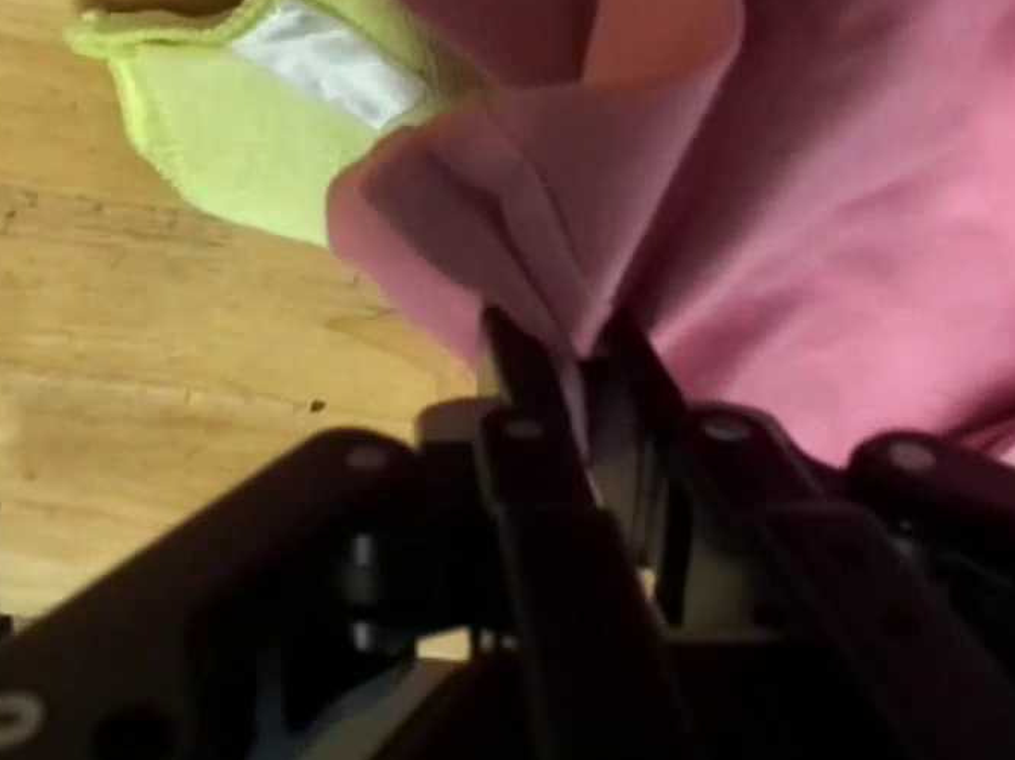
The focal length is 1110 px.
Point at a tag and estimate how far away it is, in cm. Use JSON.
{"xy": [302, 43], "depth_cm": 25.0}
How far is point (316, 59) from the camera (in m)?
0.253
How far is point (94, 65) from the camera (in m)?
0.265
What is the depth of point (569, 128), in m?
0.159
